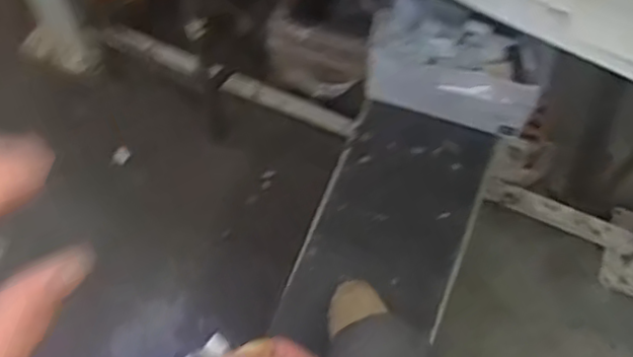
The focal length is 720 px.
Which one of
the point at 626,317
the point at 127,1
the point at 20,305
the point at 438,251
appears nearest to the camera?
the point at 20,305

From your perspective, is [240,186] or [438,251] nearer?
[438,251]

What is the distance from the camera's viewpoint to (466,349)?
1.50 m

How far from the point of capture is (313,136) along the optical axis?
1.58 metres

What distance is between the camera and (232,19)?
1.58 metres

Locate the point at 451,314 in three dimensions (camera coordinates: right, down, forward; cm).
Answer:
(28.4, 28.7, 150.9)

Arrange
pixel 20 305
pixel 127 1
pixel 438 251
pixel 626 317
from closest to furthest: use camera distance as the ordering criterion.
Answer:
pixel 20 305
pixel 438 251
pixel 626 317
pixel 127 1

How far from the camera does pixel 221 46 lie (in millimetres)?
1621

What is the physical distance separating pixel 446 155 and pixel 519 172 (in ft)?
1.04

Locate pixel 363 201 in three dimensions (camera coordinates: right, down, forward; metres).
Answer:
(0.080, 0.040, 1.241)

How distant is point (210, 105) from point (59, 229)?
425mm

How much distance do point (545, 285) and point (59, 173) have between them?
108.7 cm

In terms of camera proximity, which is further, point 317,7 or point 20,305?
point 317,7

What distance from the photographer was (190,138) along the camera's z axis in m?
1.67

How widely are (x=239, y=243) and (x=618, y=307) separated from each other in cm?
80.6

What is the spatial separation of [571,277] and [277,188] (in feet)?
2.15

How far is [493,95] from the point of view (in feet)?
4.08

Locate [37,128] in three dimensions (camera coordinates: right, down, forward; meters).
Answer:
(-0.644, -0.115, 1.680)

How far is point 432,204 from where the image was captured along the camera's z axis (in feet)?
4.09

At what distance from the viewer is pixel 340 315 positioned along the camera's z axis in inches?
44.67

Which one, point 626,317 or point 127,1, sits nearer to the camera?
point 626,317

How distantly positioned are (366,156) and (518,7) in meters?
0.38

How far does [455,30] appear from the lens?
4.121 ft
